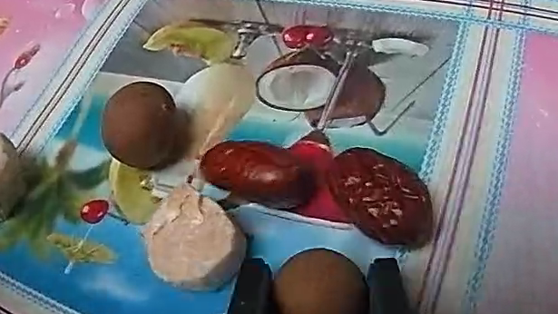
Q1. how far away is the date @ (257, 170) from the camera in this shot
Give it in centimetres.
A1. The camera is 14.3 cm from the date @ (257, 170).

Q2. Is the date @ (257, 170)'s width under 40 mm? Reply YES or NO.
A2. YES

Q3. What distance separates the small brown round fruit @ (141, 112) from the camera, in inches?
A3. It's roughly 6.0 in from the lens.

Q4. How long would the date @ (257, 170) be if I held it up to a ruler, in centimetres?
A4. Roughly 3.1 cm.

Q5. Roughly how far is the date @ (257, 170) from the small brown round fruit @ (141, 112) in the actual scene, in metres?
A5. Around 0.038 m, point to point.

